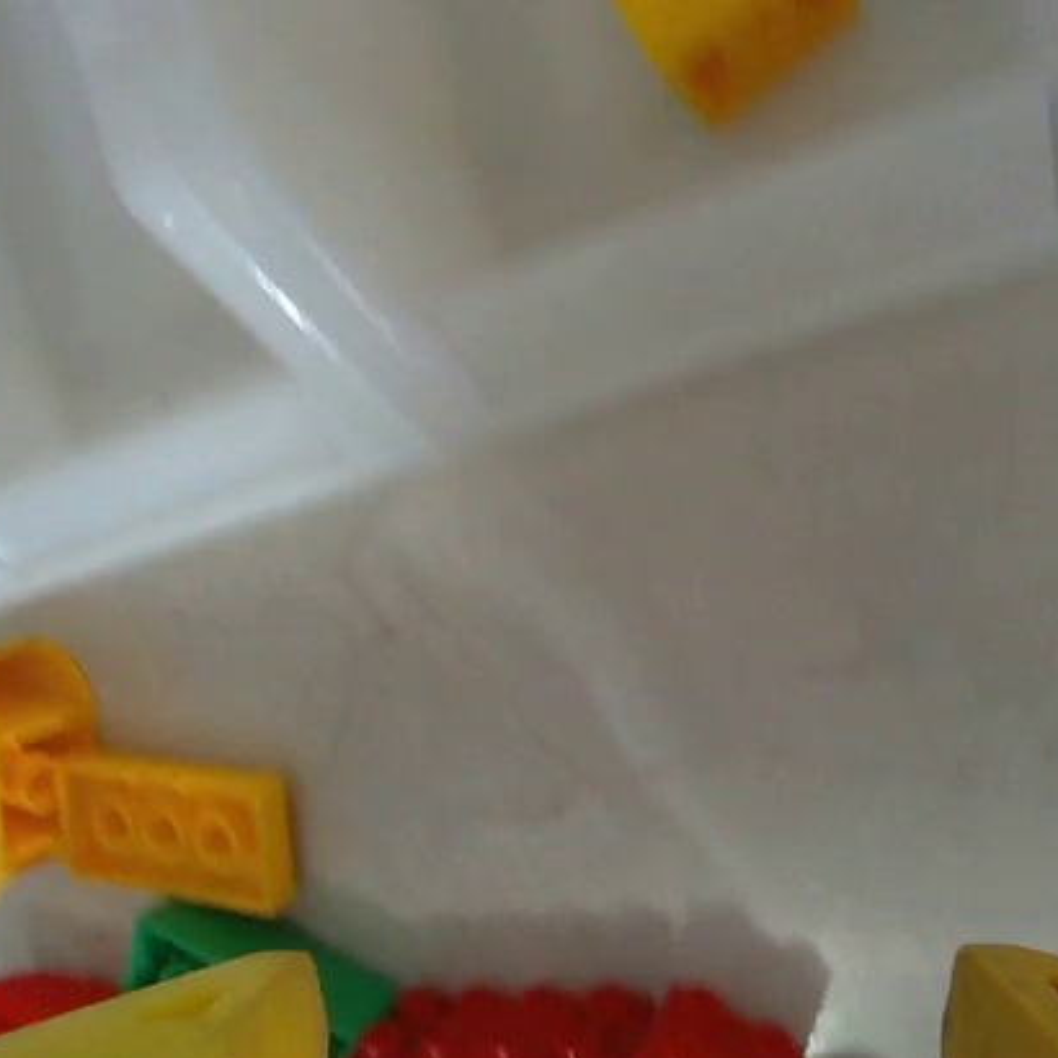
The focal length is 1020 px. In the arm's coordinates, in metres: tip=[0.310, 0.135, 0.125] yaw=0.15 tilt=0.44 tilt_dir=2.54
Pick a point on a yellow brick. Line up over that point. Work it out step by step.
Yellow brick: at (728, 42)
Going straight down, the gripper lands at: (817, 712)
Error right in the picture ≈ -0.010 m
Error up in the picture ≈ 0.113 m
Picture right, in the arm's axes = (cos(yaw), sin(yaw)) = (cos(0.15), sin(0.15)) = (0.989, 0.149)
Picture up, in the arm's axes = (-sin(yaw), cos(yaw)) = (-0.149, 0.989)
Move = error right × picture right + error up × picture up = -0.010 × (0.989, 0.149) + 0.113 × (-0.149, 0.989) = (-0.027, 0.110) m
Target = tip + move = (0.310, 0.135) + (-0.027, 0.110) = (0.283, 0.245) m
Distance to move = √((-0.027)² + 0.110²) = 0.113 m
Lined up to begin with (within 0.02 m)? 0.113 ≥ 0.02, so no
